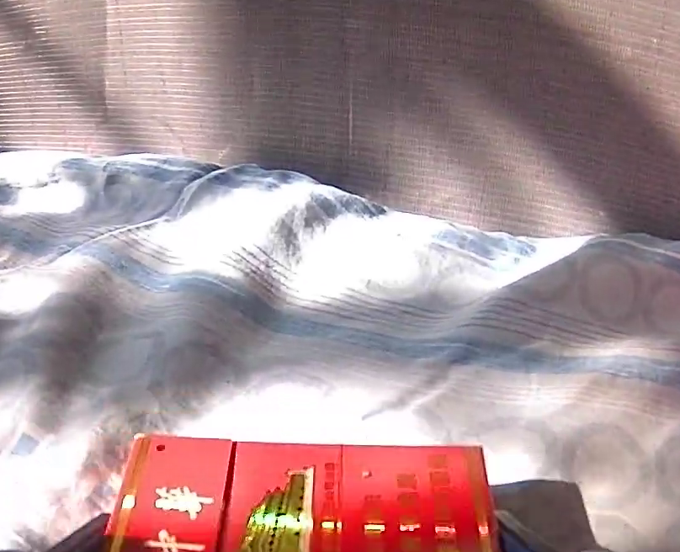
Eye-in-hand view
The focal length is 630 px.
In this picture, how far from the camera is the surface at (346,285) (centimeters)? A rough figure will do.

26 cm

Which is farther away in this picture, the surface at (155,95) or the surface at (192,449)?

the surface at (155,95)

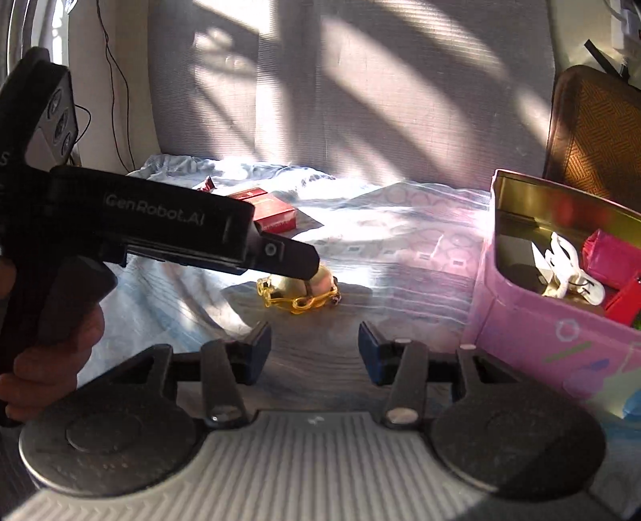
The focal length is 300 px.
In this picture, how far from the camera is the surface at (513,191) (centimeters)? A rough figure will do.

33 cm

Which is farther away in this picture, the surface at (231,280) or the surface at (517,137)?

the surface at (517,137)

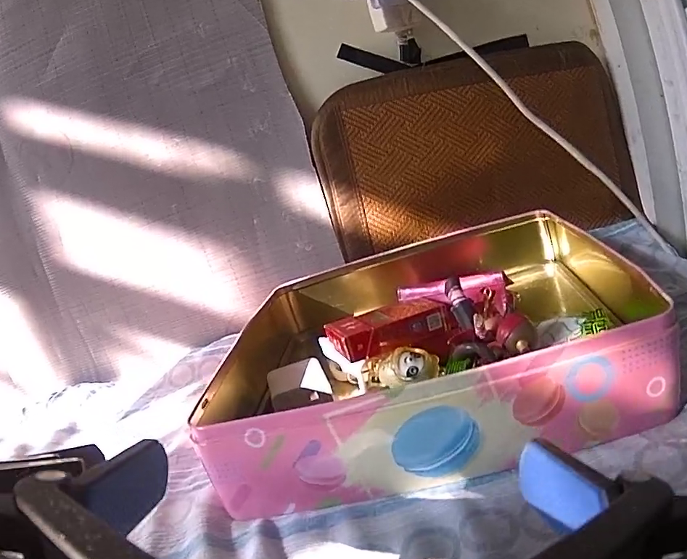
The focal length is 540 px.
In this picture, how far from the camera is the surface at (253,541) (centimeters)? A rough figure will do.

28 cm

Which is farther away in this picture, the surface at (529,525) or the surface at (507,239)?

the surface at (507,239)

